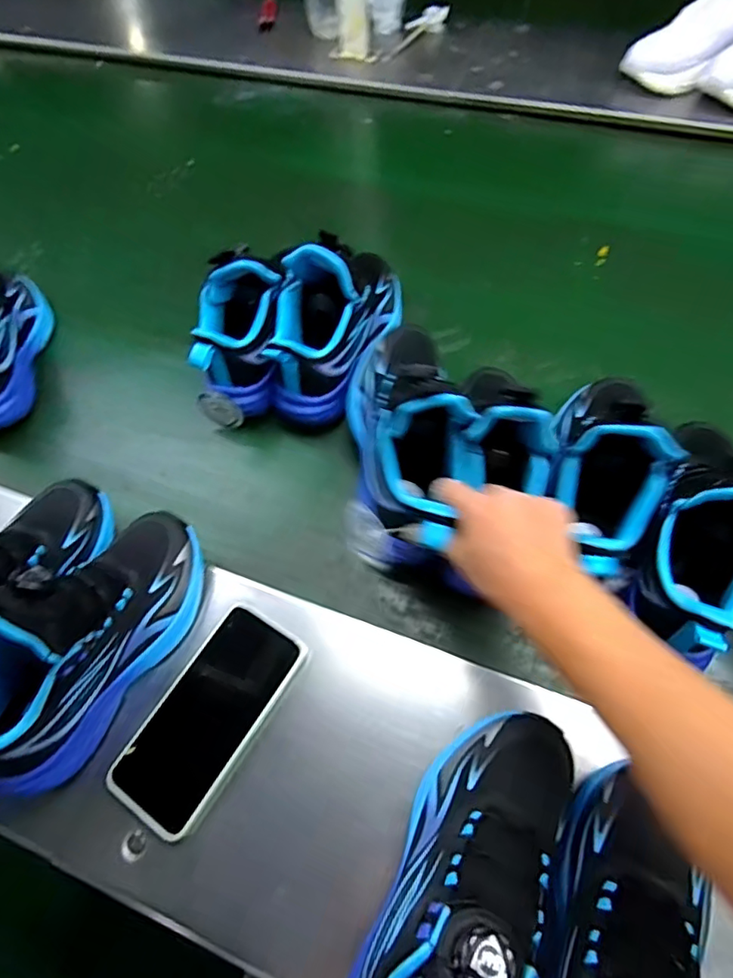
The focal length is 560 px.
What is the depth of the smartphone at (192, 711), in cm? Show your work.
Edges: (267, 622), (139, 818)
Real size parallel to the image plane ~ 18.2 cm
Size in the image = sqrt((267 - 139)**2 + (818 - 622)**2) = 234 px
Distance from the camera = focal length * real size / size in the image = 560 * 18.2 / 234 = 43.6 cm
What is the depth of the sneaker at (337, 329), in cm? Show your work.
Edges: (346, 245), (311, 429)
Real size parallel to the image plane ~ 18.6 cm
Size in the image = sqrt((346 - 311)**2 + (429 - 245)**2) = 187 px
Distance from the camera = focal length * real size / size in the image = 560 * 18.6 / 187 = 55.7 cm
